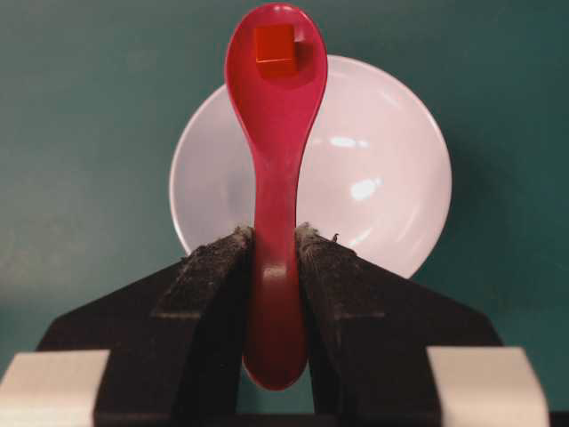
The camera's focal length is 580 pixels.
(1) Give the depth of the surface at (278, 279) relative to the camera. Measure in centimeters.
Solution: 15.5
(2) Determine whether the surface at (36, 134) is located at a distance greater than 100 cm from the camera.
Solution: no
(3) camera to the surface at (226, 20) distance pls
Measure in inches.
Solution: 17.2
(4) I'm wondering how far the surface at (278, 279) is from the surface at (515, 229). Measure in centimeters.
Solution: 25.7
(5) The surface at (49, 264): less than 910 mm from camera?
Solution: yes
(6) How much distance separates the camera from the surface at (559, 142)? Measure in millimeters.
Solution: 378
